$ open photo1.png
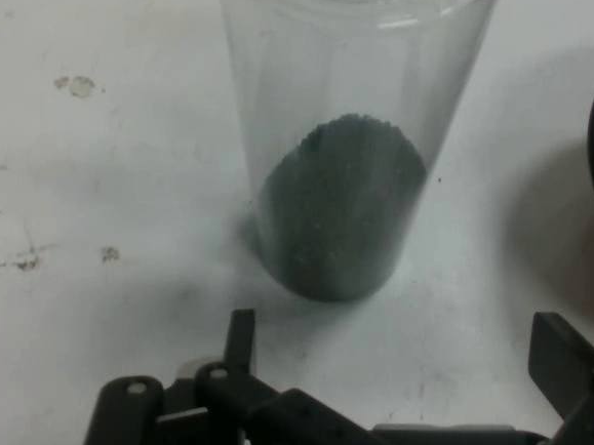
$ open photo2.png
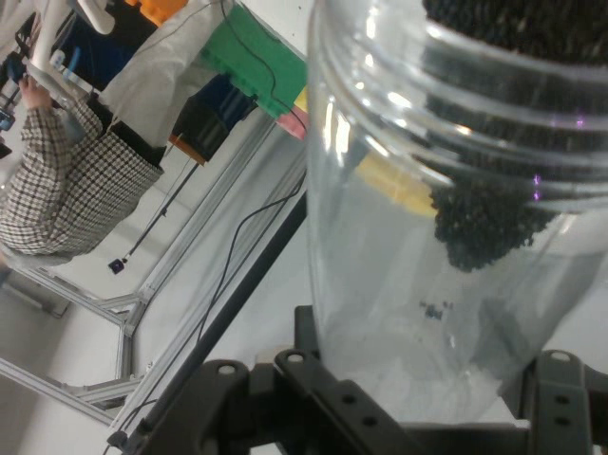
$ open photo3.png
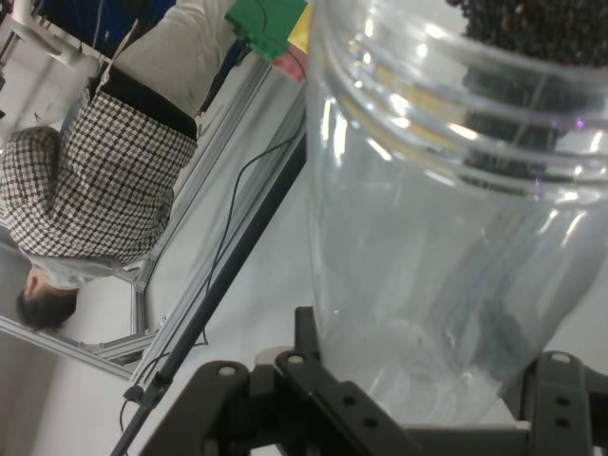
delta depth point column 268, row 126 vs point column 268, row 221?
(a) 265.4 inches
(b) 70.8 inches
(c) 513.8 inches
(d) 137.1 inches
b
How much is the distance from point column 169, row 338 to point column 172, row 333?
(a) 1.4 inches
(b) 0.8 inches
b
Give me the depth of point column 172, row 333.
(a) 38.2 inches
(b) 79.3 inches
b
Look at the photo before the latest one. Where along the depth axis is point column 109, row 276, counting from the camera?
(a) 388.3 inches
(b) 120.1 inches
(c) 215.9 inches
b
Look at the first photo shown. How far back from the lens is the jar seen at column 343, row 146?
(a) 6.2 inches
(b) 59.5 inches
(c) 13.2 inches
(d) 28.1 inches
a
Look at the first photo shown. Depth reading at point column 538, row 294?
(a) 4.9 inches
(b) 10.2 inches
b
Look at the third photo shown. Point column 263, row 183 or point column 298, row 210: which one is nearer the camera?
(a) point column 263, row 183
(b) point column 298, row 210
b
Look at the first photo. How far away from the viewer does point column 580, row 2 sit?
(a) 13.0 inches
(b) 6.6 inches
a
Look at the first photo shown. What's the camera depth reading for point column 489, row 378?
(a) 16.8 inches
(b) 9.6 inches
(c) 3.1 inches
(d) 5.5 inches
b
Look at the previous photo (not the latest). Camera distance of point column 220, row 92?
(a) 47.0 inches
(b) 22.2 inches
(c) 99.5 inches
c
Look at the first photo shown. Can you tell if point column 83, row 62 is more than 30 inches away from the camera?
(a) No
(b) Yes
a
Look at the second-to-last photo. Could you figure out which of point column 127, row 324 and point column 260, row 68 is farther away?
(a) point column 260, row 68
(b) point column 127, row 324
b
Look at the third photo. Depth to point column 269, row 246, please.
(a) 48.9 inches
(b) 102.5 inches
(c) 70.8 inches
c
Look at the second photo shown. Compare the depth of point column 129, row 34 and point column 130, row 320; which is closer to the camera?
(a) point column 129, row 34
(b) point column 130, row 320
a
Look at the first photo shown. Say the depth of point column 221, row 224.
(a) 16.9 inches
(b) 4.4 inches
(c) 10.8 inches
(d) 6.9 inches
c
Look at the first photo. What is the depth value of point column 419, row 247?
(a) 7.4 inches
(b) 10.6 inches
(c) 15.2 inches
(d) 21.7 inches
b
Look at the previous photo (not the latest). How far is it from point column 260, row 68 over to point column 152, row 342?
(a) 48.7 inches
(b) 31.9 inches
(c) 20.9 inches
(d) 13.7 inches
a
